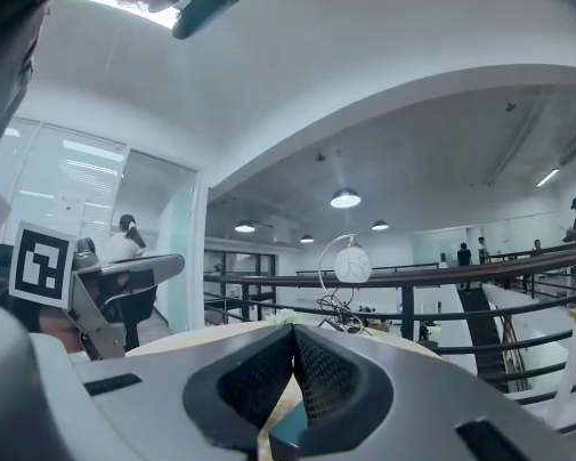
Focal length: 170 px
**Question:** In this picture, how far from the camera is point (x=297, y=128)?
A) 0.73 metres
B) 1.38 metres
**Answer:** B)

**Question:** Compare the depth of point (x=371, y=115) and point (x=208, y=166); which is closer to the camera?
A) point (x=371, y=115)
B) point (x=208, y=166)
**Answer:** A)

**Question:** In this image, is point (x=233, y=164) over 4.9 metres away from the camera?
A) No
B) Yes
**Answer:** A)

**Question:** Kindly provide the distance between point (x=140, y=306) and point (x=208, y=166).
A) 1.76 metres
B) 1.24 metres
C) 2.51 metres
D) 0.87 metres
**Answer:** C)

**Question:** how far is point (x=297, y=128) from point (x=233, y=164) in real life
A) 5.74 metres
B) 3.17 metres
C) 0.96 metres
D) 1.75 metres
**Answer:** C)

